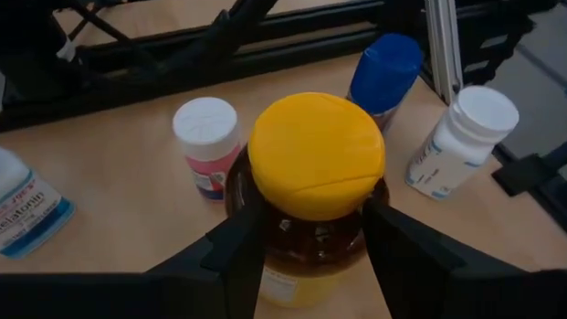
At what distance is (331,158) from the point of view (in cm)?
8.4

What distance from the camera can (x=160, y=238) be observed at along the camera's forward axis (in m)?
0.194

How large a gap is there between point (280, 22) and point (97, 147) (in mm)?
199

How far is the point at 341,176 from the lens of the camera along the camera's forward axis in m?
0.081

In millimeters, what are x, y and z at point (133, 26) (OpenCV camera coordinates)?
(-150, -132, 296)

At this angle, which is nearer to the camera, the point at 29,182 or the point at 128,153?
the point at 29,182

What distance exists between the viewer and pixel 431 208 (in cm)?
21.4

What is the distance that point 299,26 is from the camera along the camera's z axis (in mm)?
298

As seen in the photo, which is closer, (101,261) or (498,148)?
(101,261)

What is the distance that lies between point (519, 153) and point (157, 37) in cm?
32.7

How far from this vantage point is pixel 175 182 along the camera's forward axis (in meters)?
0.215

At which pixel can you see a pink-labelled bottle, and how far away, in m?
[205, 143], 0.148 m

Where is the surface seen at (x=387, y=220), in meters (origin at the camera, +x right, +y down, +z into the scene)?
(0.030, 0.017, 0.084)

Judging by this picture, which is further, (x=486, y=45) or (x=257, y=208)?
(x=486, y=45)

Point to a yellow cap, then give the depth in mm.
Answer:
[315, 157], 83 mm

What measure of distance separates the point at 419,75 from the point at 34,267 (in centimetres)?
34.0

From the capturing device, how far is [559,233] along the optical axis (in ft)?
0.684

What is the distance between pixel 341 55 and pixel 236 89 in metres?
0.113

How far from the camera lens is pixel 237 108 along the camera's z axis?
25.4cm
